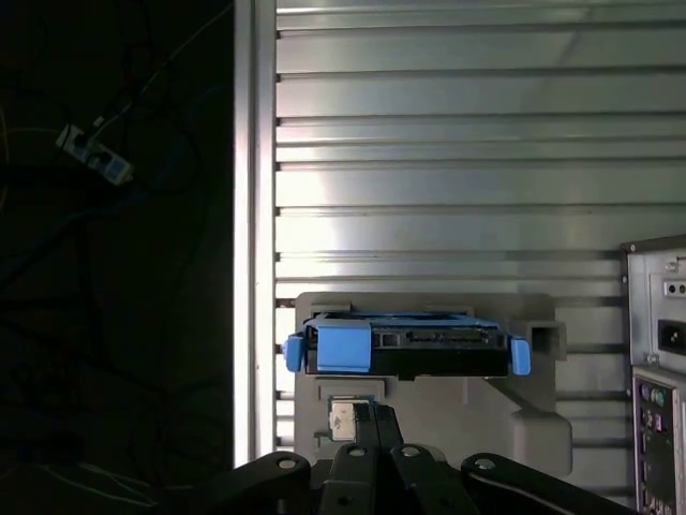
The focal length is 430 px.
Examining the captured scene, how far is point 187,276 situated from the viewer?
3.957 feet

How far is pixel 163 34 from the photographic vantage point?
1.233 meters

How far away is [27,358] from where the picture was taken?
121.0 centimetres

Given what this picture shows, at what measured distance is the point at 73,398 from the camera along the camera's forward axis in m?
1.207

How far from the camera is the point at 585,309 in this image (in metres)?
0.359

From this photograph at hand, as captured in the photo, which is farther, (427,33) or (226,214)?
(226,214)

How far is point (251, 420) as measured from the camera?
14.40 inches

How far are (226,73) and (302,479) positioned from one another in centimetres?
131.0

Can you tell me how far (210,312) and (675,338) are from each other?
3.568 feet

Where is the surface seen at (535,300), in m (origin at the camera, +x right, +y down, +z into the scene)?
(0.162, 0.032, 0.355)

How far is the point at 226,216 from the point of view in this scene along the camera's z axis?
47.63 inches

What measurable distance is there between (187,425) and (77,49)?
3.738 feet

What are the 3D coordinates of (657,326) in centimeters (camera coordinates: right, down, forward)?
(25.0, 5.1, 33.3)

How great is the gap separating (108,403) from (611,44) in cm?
137.1

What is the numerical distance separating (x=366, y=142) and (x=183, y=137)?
1010 millimetres

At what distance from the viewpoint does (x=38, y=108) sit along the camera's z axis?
1.225 metres

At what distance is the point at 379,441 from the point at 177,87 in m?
1.327

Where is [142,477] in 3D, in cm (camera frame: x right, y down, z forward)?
(-57.7, 61.7, 120.4)

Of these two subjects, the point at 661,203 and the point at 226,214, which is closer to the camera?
the point at 661,203

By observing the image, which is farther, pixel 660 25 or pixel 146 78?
pixel 146 78

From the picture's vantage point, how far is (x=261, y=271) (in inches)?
14.59
